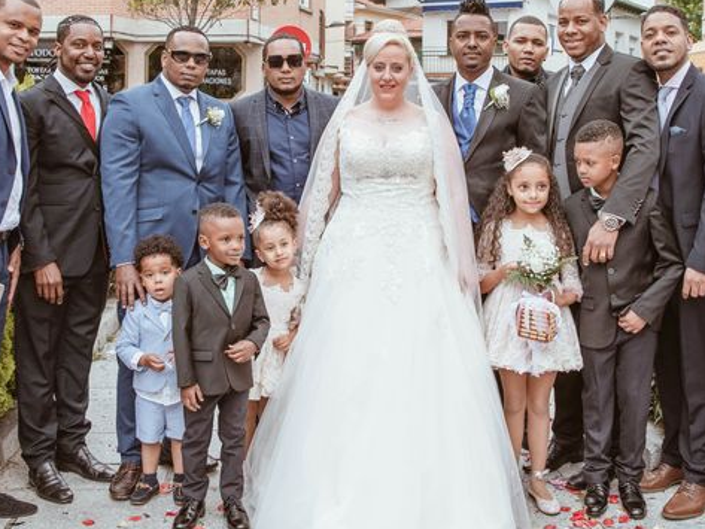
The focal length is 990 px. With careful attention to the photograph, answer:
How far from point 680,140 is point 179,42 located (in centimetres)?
277

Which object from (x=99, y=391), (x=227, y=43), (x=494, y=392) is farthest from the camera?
(x=227, y=43)

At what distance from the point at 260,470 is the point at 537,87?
2.69 metres

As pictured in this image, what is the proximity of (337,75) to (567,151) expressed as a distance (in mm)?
40522

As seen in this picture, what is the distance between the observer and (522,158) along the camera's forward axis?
511cm

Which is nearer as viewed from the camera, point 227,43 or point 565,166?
point 565,166

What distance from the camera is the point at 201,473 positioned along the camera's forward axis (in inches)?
198

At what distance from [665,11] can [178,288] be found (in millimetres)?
2925

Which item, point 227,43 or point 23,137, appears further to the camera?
point 227,43

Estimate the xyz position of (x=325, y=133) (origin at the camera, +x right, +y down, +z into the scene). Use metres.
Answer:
(-0.15, -0.72, 5.44)

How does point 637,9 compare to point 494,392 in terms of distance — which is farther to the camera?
point 637,9

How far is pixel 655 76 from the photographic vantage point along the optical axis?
17.3 feet

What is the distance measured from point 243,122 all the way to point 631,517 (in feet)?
10.2

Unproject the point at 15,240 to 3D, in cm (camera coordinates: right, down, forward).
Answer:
(-173, -12, 517)

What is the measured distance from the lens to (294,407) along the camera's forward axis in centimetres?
498

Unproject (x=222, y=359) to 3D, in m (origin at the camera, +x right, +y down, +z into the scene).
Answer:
(-0.64, 0.47, 4.92)

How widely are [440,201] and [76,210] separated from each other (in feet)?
6.48

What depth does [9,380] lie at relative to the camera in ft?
20.3

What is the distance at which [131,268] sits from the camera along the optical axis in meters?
5.30

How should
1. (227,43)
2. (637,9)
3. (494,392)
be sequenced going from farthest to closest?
(637,9) > (227,43) > (494,392)

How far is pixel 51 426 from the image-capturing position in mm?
5587

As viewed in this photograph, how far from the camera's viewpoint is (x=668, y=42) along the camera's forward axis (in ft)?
16.6

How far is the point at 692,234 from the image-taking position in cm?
504
